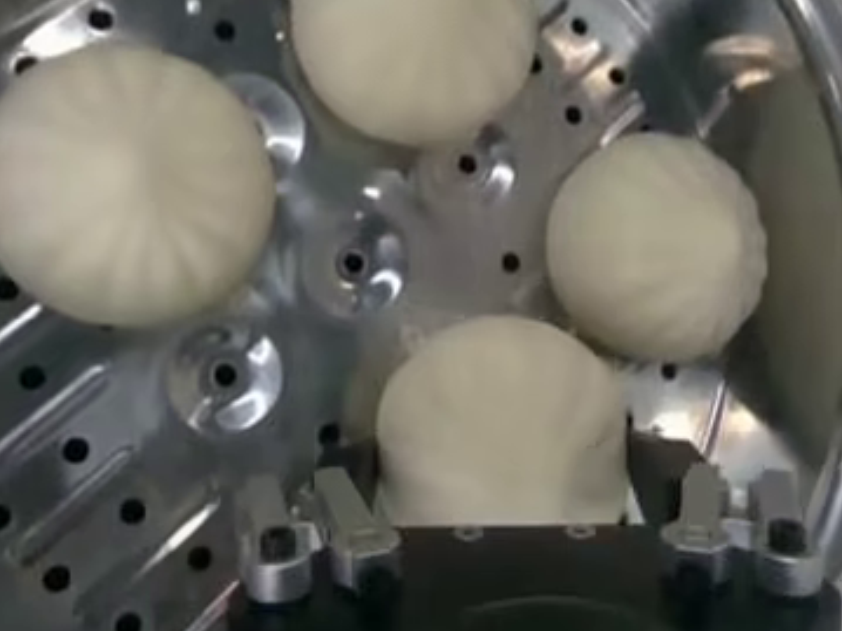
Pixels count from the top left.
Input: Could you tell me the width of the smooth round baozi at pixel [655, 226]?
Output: 6.7 centimetres
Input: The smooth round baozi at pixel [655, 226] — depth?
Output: 22.9 centimetres
